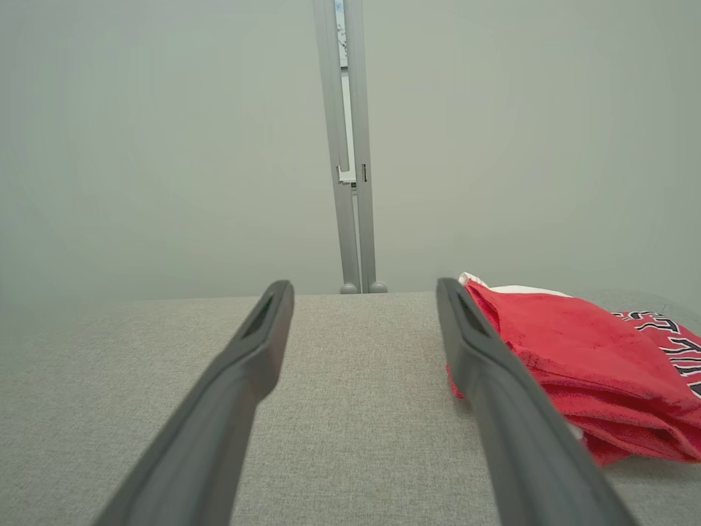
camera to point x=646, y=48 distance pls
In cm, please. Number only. 59
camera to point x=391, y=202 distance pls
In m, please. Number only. 0.74
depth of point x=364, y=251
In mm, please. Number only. 790
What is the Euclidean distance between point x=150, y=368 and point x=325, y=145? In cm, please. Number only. 50
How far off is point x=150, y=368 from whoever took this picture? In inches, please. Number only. 15
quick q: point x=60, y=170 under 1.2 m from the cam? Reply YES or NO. YES
